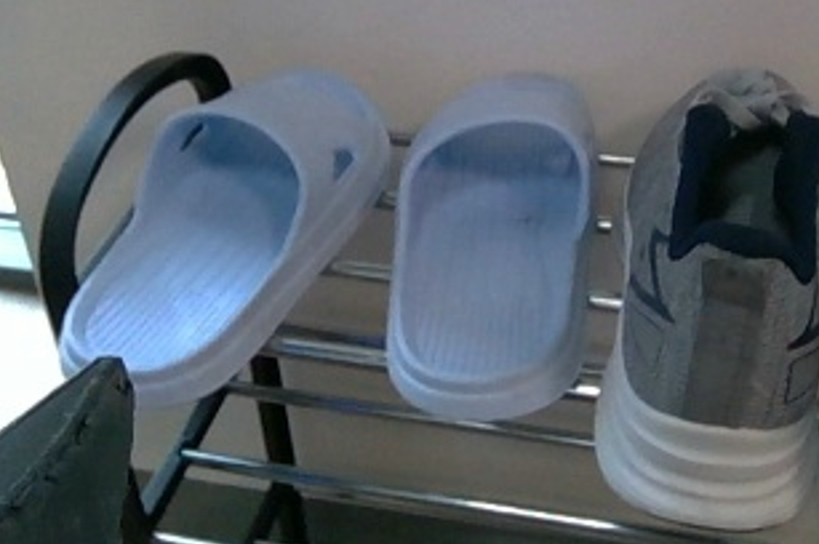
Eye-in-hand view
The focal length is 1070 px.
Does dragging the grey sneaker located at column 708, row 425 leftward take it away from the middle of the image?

No

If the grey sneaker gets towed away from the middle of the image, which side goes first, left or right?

Right

